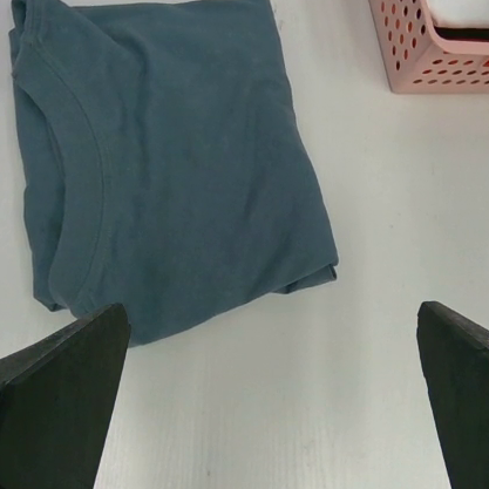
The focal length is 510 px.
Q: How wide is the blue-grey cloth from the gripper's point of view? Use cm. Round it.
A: 20 cm
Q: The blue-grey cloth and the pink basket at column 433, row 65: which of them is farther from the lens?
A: the pink basket
